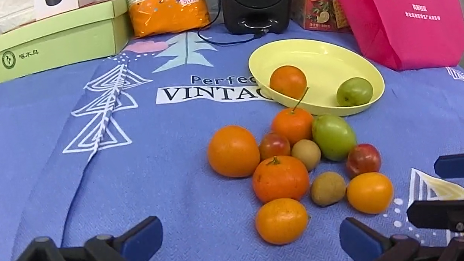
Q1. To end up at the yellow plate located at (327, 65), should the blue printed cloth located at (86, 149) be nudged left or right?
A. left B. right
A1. B.

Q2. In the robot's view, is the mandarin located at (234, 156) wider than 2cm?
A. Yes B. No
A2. A.

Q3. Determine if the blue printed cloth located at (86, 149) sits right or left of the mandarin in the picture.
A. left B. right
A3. A.

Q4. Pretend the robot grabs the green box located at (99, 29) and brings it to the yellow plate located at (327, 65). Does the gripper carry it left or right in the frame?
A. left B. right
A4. B.

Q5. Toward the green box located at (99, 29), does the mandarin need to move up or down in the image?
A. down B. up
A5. B.

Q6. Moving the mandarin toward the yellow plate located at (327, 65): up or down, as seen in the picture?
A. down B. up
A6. B.

